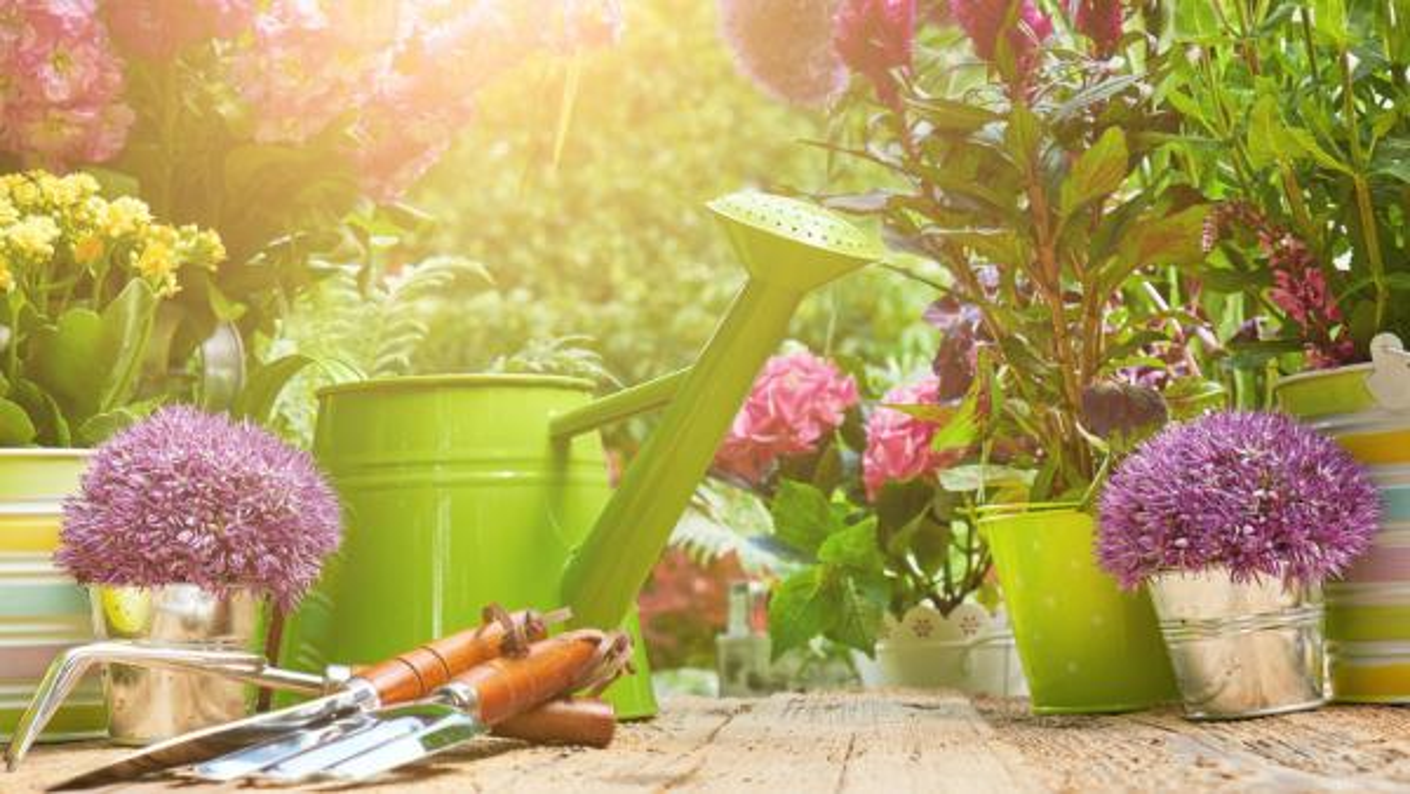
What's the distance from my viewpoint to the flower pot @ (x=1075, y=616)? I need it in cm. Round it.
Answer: 155 centimetres.
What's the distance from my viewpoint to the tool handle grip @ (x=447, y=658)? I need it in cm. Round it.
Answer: 135 centimetres.
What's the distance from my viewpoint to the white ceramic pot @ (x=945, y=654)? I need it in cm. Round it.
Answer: 187 centimetres.
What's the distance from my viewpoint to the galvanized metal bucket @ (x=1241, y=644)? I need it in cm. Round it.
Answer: 142 centimetres.
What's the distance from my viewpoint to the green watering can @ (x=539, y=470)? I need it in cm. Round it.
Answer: 154 centimetres.
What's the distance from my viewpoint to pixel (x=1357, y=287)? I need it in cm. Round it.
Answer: 146 centimetres.
